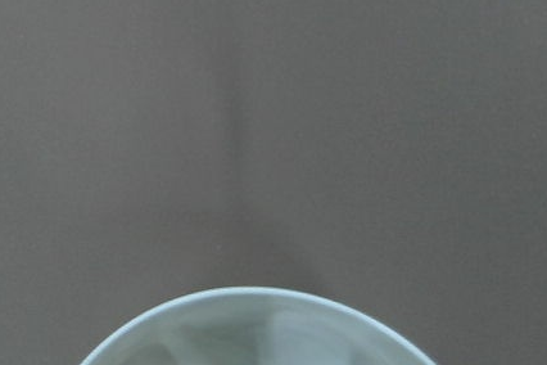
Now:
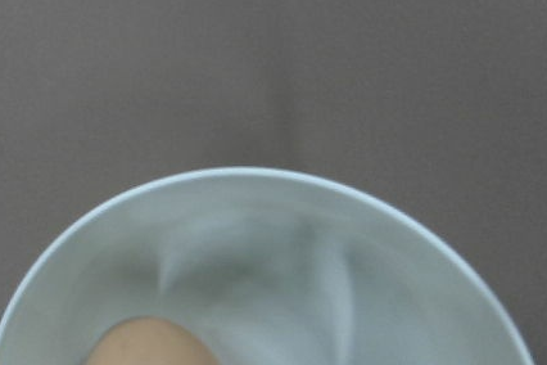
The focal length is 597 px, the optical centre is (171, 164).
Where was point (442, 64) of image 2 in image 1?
[407, 150]
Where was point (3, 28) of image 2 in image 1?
[10, 107]
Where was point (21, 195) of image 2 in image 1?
[24, 261]
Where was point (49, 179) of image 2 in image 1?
[50, 246]
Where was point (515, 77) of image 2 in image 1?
[472, 164]
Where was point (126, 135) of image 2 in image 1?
[122, 207]
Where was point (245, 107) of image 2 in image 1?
[230, 184]
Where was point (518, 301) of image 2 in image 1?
out of view
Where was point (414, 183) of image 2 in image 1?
[381, 257]
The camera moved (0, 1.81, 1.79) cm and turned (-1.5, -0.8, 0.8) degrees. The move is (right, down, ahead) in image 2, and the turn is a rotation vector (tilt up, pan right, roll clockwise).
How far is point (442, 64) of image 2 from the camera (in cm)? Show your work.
Same point in image 1: (407, 150)
Lens distortion: small
With the camera's turn undone = (407, 150) rotated by (1.5, 0.8, -0.8) degrees = (417, 131)
Parallax in y = 131 − 64 = 67 px
Pixels from centre = 131 − 164 = -33 px
Depth = (focal length × move down − pixels from centre × move ahead) / parallax = (597 × 1.81 − (-33) × 1.79) / 67 = (1080.57 − (-59.07)) / 67 = 1139.64 / 67 = 17.0 cm
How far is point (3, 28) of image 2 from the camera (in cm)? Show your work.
Same point in image 1: (10, 107)
Lens distortion: small
With the camera's turn undone = (10, 107) rotated by (1.5, 0.8, -0.8) degrees = (18, 94)
Parallax in y = 94 − 28 = 66 px
Pixels from centre = 94 − 164 = -70 px
Depth = (focal length × move down − pixels from centre × move ahead) / parallax = (597 × 1.81 − (-70) × 1.79) / 66 = (1080.57 − (-125.3)) / 66 = 1205.87 / 66 = 18.3 cm
